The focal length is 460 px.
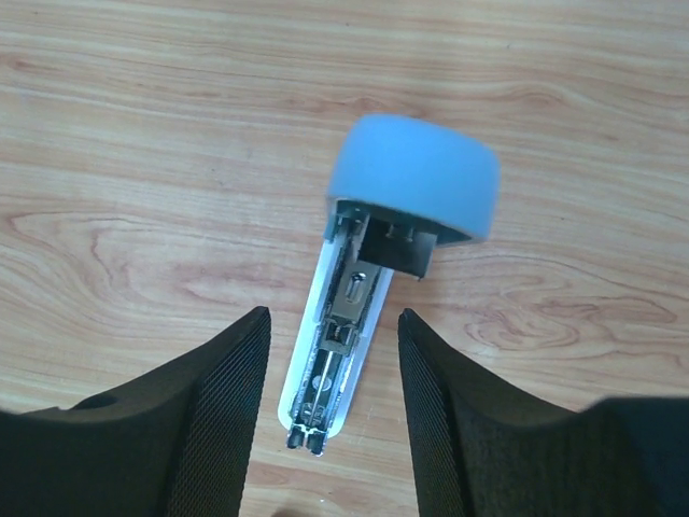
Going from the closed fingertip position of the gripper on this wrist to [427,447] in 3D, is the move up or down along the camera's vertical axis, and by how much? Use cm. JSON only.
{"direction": "down", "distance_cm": 1.8}

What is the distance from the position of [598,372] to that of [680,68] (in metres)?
0.120

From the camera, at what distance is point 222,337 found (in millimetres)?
114

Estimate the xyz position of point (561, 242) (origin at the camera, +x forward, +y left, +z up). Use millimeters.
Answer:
(181, -86, 6)

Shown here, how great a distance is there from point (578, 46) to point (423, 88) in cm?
5.7

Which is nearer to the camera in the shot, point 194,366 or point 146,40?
point 194,366

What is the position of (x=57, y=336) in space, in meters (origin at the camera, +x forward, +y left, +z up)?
(0.222, 0.137, -0.037)

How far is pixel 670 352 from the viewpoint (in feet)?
0.611

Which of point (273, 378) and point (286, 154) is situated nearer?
point (286, 154)

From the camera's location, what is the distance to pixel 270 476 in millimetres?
226

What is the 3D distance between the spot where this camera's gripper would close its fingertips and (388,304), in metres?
0.052

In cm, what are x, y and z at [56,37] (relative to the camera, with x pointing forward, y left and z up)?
(18.7, 11.7, 9.0)

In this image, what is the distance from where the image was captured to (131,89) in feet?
0.618

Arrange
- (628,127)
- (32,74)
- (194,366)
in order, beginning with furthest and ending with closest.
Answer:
(32,74) > (628,127) > (194,366)

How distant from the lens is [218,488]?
93 millimetres

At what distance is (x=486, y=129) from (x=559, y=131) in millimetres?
27

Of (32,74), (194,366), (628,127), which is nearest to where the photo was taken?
(194,366)

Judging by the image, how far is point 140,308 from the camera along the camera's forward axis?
213 mm

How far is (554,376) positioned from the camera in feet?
0.641

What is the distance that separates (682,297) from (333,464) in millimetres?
167

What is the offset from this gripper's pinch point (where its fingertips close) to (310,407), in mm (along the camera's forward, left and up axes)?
(12, 8, -33)

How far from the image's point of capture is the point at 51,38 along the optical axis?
18.7cm

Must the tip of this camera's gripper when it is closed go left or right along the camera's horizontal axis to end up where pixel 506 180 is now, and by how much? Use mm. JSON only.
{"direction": "right", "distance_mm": 67}

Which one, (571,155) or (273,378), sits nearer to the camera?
(571,155)

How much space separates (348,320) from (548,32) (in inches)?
4.92

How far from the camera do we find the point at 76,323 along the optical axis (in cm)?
21.9

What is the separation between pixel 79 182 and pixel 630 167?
0.738ft
